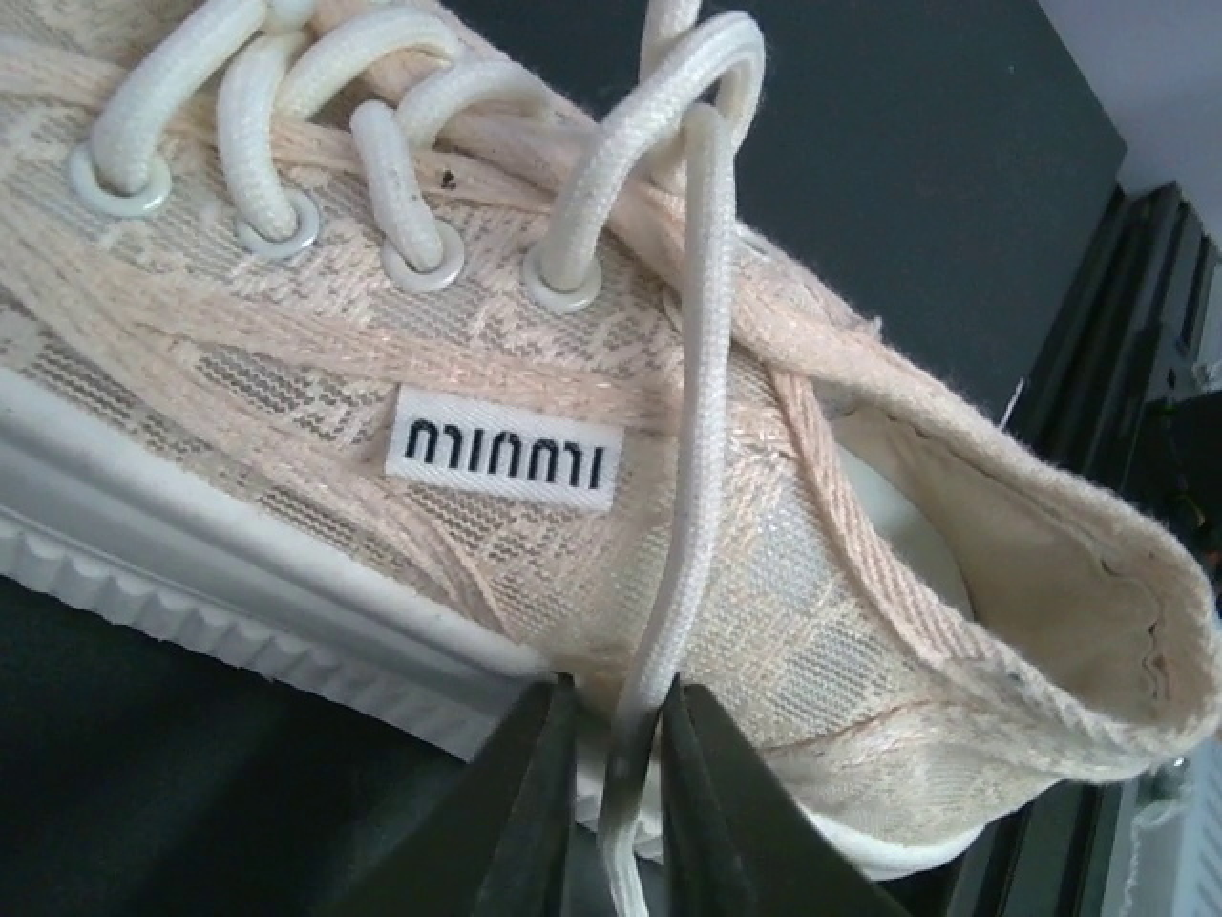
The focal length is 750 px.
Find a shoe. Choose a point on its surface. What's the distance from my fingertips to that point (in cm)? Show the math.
Where the fingertips would meet: pixel (617, 723), depth ≈ 9.6 cm
Shoe: pixel (422, 405), depth ≈ 7.9 cm
Ahead = object depth - fingertip depth = 7.9 - 9.6 = -1.7 cm
Right of the fingertips ≈ -2.1 cm
Down from the fingertips ≈ -3.9 cm
Straight-line distance = √(ahead² + right² + down²) = √((-1.7)² + (-2.1)² + (-3.9)²) = 4.7 cm
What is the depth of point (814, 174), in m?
0.25
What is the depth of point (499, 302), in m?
0.08
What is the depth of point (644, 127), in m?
0.07
